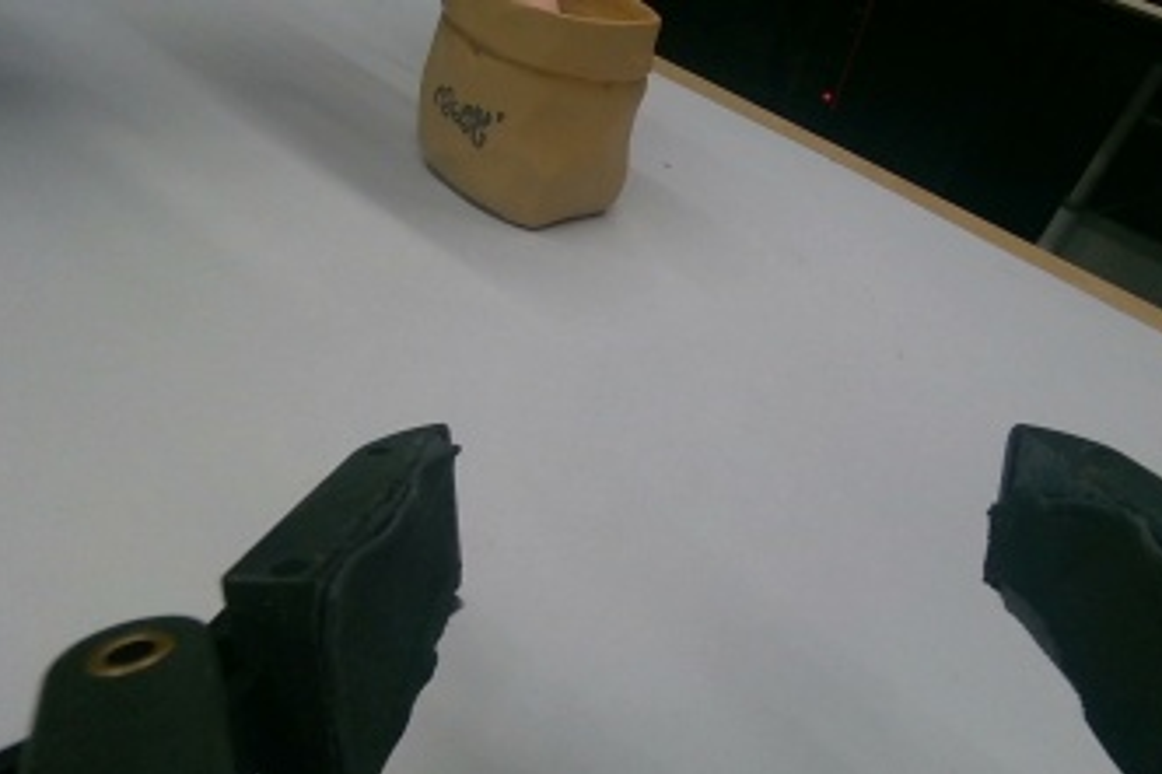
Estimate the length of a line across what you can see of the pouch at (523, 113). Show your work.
Physical size ≈ 8.3 cm
Endpoints: (418, 113), (635, 113)
Size in pixels = 635 - 418 = 217 px
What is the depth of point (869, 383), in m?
0.266
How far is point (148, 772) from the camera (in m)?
0.049
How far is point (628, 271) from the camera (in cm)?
28.4
